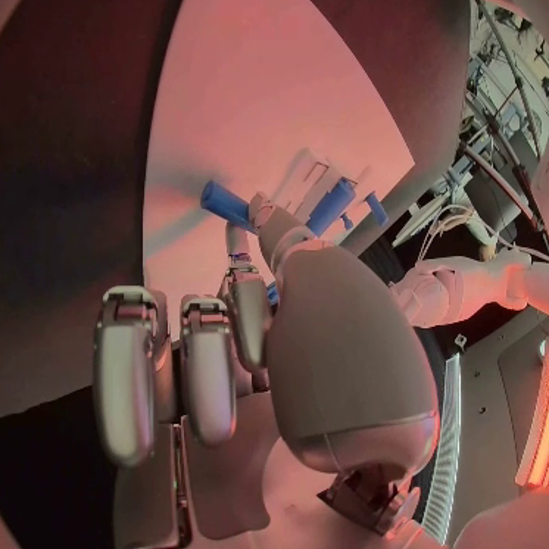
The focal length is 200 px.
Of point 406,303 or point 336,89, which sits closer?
point 336,89

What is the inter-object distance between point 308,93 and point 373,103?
0.245ft

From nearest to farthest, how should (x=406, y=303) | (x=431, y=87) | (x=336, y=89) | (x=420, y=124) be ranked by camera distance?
(x=336, y=89) → (x=431, y=87) → (x=420, y=124) → (x=406, y=303)

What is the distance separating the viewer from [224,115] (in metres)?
0.09

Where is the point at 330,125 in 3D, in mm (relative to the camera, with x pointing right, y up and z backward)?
(43, 93, -135)

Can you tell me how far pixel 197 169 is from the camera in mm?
109

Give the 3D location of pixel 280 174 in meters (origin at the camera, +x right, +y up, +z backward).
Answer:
(0.004, 0.064, -0.152)

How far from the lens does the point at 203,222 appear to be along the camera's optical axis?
148 mm

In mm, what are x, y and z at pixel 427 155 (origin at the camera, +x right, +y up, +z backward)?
(299, 189, -293)

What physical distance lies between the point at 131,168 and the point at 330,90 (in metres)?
0.13

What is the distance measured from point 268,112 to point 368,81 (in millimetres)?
85

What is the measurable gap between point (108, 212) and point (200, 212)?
64 mm

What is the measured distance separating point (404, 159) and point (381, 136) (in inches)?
4.64

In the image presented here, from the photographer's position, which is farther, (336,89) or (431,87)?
(431,87)

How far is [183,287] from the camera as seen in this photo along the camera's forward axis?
20.5cm

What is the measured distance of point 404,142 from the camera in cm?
20.9

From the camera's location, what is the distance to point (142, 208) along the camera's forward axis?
0.351ft

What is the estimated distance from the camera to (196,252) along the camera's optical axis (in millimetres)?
171

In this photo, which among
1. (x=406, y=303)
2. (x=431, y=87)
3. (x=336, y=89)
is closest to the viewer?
(x=336, y=89)

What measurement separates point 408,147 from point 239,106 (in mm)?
267

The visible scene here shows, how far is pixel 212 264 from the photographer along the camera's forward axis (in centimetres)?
20.2

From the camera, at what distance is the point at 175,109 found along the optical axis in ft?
0.25

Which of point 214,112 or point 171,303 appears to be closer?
point 214,112
